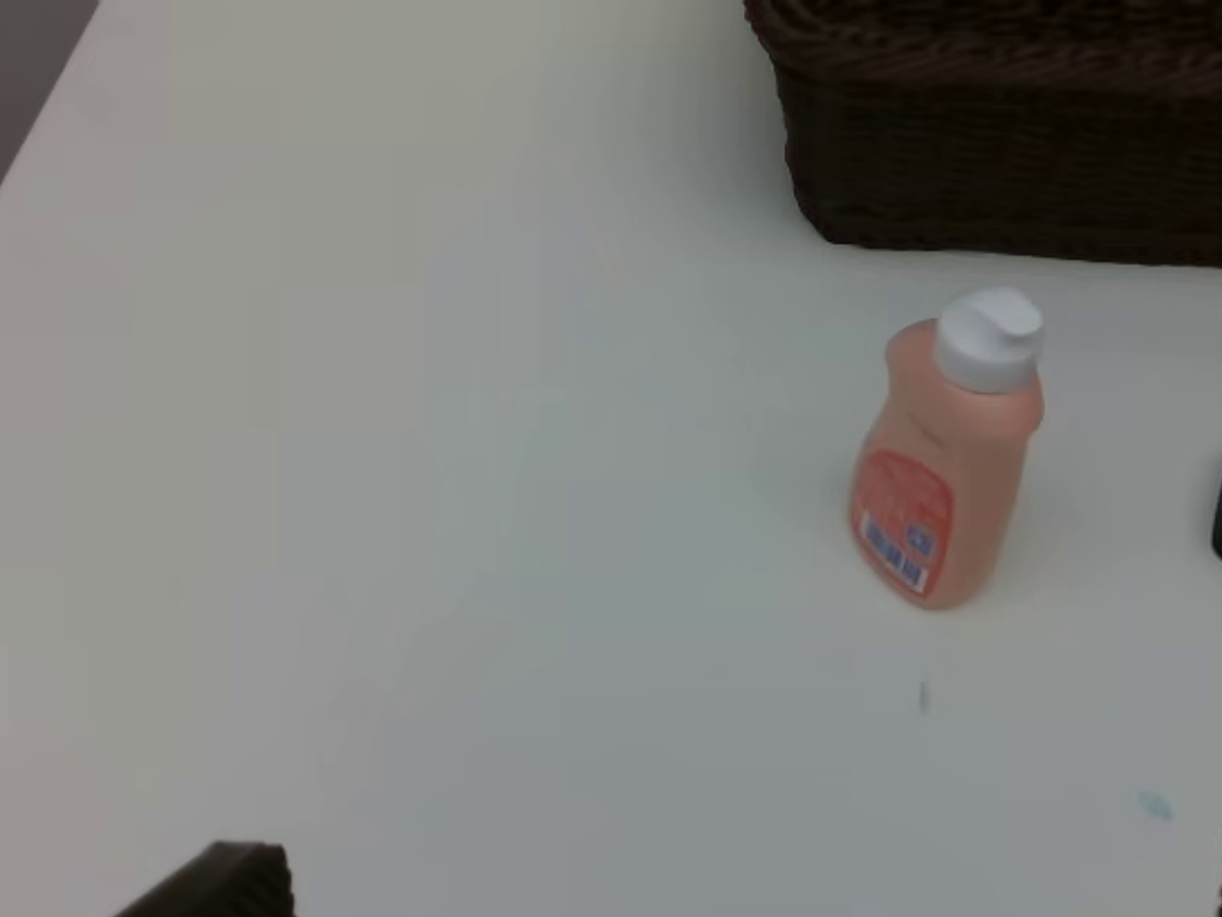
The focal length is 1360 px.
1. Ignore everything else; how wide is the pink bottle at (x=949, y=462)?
Around 1.8 in across.
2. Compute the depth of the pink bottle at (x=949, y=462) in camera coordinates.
That's 14.4 in.
